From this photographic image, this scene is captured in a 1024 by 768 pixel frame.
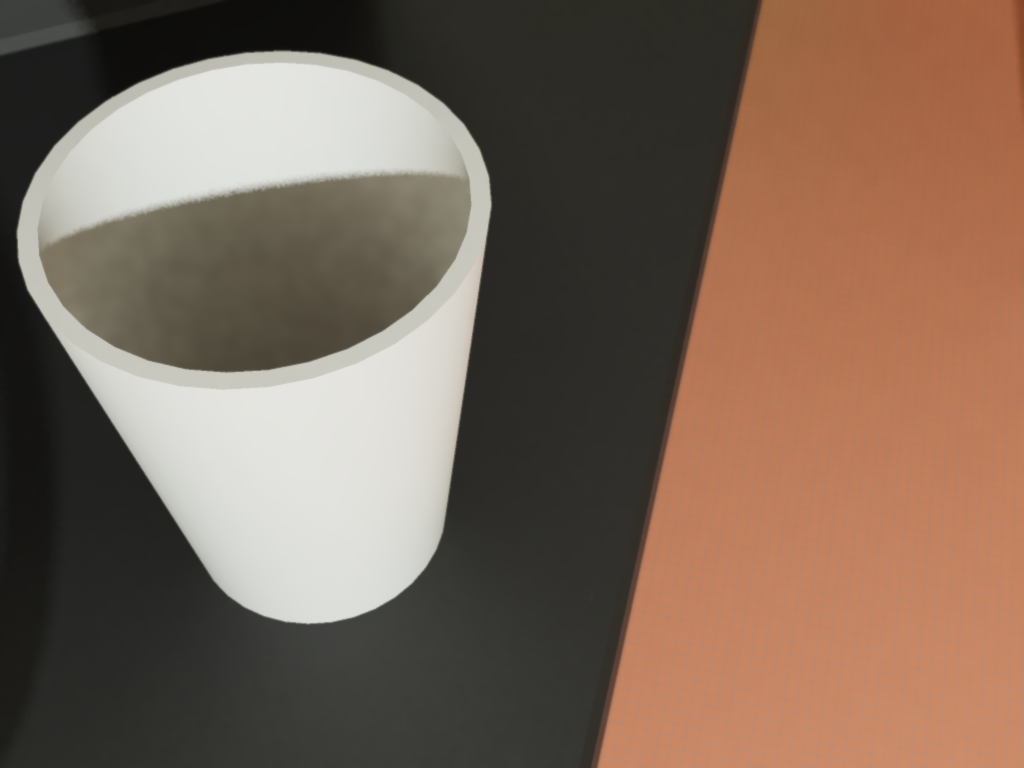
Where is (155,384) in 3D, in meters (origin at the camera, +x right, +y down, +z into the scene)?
(-0.050, 0.000, 0.199)

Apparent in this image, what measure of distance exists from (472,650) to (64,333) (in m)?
0.104

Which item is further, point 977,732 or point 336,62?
point 977,732

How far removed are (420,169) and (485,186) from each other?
2.4 centimetres

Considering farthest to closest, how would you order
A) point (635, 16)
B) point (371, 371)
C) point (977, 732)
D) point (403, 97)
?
point (977, 732) → point (635, 16) → point (403, 97) → point (371, 371)

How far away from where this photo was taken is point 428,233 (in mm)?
249

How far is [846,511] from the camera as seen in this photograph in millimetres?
1071

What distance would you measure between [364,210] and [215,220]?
0.089 feet

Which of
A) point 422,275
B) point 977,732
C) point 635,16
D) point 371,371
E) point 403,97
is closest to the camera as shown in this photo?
point 371,371

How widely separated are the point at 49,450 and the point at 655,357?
0.131 metres

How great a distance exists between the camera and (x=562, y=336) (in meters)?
0.316

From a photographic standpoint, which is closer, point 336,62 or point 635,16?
point 336,62

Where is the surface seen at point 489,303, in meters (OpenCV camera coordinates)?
(-0.005, -0.018, 0.322)

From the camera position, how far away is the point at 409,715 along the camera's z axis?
10.29 inches

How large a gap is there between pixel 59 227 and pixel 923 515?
0.933 m

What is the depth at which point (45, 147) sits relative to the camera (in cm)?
35.5

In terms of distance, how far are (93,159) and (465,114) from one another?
0.145 m

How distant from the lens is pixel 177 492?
9.23 inches

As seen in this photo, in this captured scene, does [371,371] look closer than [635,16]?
Yes

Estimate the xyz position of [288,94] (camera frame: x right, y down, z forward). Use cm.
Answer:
(-3.8, -5.0, 24.4)

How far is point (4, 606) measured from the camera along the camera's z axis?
276 mm

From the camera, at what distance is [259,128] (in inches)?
9.77

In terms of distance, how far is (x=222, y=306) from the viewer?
271mm
